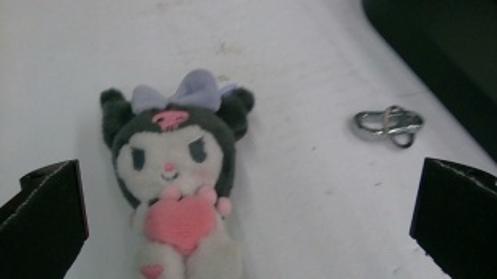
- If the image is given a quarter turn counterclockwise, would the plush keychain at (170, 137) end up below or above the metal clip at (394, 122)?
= below
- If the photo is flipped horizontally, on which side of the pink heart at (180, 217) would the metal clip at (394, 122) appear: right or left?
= left
